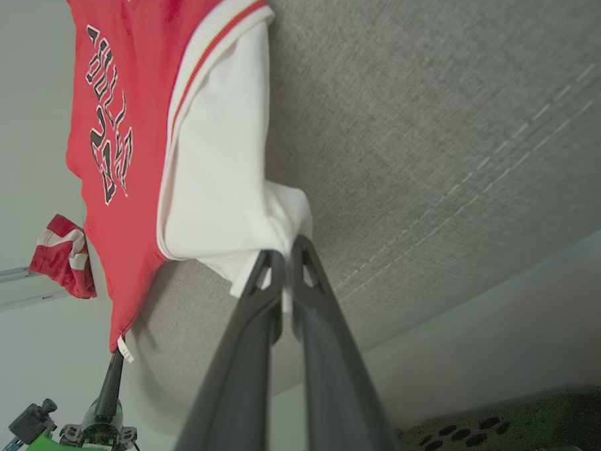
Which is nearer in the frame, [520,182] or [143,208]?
[520,182]

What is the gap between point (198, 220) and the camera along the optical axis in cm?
14.2

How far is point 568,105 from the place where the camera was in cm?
8.5

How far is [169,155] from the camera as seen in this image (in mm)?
147

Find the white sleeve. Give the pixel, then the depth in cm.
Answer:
(222, 181), 12.5 cm

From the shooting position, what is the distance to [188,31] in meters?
0.129

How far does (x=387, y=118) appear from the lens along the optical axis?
104mm

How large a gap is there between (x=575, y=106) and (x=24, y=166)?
1039 mm

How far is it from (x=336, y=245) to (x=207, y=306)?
5.82 inches

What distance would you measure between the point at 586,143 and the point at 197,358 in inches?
11.86

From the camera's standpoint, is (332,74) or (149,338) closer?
(332,74)

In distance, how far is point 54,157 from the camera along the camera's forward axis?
79.8 centimetres

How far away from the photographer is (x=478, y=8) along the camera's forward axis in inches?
3.18

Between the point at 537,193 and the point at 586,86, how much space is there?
0.105 feet

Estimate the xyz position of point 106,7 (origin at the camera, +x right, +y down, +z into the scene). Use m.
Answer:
(-0.142, -0.160, 0.222)

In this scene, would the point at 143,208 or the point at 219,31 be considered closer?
the point at 219,31

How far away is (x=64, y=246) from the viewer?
56.8cm

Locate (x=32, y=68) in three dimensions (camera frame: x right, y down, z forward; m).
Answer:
(-0.559, -0.329, 0.620)
